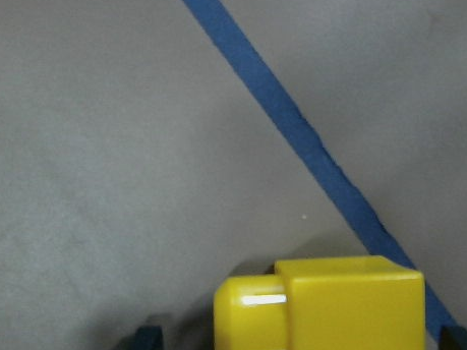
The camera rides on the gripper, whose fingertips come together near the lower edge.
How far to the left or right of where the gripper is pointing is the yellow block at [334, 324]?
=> Right 0.6 cm
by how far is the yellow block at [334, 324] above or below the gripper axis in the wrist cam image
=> Up 1.9 cm
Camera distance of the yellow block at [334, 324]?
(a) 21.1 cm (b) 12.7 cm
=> (b) 12.7 cm
